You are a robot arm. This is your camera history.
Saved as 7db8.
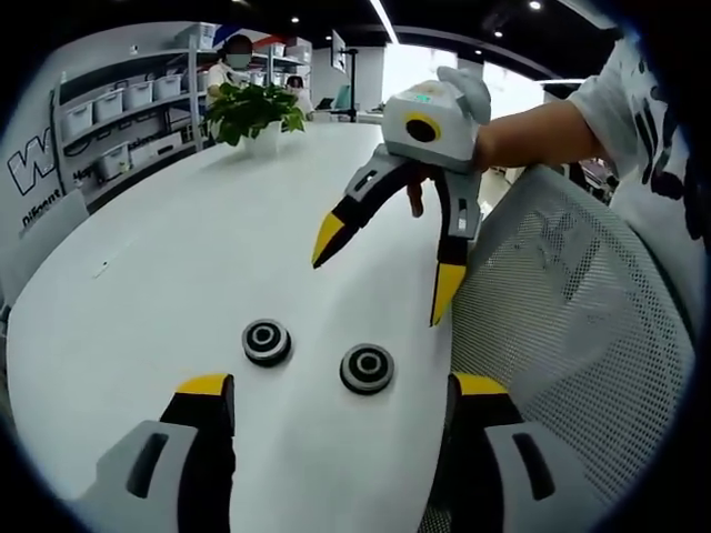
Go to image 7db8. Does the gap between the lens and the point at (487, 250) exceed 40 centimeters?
No

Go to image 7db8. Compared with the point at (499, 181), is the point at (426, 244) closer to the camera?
Yes

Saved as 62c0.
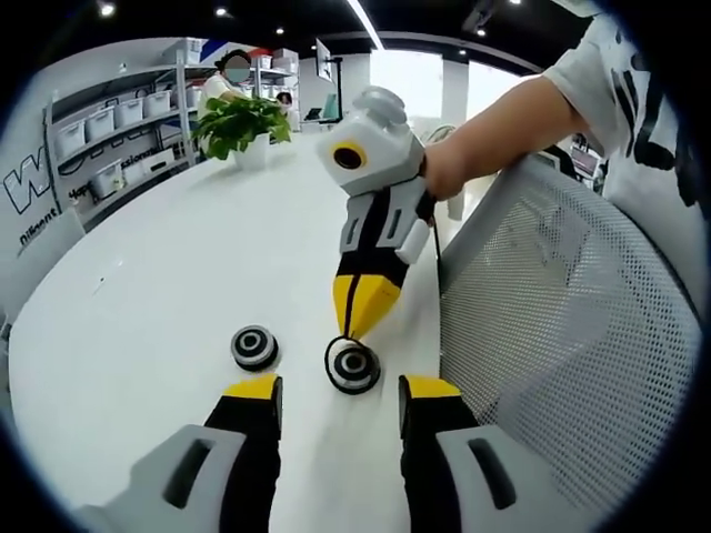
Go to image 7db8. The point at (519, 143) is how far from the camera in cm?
19.9

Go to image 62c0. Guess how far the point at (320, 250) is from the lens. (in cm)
33.4

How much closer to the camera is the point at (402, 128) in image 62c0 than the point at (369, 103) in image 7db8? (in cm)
398.4

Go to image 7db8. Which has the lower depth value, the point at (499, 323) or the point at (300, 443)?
point at (300, 443)

